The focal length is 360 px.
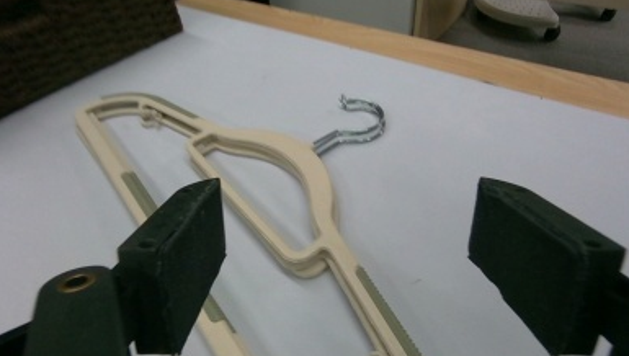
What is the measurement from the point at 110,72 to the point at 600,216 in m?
0.49

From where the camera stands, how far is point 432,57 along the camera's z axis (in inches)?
16.26

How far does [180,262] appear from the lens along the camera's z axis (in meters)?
0.07

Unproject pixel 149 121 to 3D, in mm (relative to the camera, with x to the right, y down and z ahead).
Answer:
(-158, -54, 341)

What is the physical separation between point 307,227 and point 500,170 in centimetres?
14.6

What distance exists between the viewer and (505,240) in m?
0.09

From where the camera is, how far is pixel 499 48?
5.089ft

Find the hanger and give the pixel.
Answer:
(314, 178)

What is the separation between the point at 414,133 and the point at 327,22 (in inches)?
11.51

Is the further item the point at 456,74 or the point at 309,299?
the point at 456,74

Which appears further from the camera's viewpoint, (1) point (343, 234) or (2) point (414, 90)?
(2) point (414, 90)

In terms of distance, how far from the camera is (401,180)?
0.26 meters

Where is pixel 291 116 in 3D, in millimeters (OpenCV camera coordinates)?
(-21, -56, 324)

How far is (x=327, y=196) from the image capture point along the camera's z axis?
0.809 ft

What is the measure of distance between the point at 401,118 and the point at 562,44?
5.452ft

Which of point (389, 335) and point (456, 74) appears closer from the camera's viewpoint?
point (389, 335)

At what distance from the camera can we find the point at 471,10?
1.84 m

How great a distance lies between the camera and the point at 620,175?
0.796 ft
